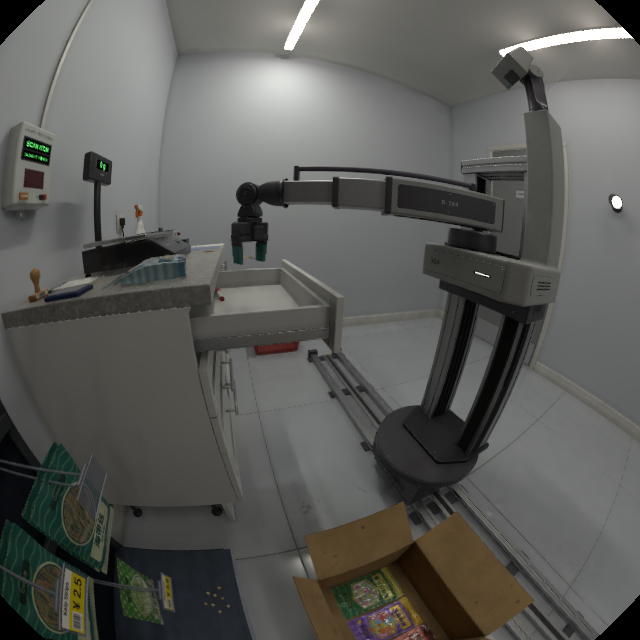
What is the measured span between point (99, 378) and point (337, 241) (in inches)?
83.09

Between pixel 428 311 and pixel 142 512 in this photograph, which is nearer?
pixel 142 512

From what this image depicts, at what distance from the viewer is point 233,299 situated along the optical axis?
2.713 feet

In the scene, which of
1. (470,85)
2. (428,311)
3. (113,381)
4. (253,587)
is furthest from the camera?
(428,311)

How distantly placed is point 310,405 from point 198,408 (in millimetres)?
981

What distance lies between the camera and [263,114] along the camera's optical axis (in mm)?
1591

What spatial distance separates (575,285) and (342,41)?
2.740 meters

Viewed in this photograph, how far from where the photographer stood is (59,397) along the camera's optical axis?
36.4 centimetres

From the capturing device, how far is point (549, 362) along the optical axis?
5.090 feet

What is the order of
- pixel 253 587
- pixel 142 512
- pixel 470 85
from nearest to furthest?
1. pixel 253 587
2. pixel 142 512
3. pixel 470 85

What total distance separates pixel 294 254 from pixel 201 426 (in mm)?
1812

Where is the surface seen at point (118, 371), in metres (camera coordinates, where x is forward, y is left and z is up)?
(0.412, 0.427, -0.109)

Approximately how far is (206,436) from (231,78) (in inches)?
98.65

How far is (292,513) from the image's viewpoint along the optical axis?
77.2 centimetres

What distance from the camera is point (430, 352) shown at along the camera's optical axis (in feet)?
6.797

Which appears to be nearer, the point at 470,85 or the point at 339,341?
the point at 339,341

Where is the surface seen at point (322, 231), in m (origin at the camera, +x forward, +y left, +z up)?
(2.147, -0.022, 0.779)

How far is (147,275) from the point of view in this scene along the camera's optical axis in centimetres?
43.8

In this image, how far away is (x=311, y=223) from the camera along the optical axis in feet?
6.853

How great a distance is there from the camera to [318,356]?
1.945 m

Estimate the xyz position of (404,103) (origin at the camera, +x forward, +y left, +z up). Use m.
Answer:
(1.881, -0.888, 2.274)

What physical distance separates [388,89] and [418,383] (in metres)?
2.805

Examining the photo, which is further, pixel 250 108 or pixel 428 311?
pixel 428 311
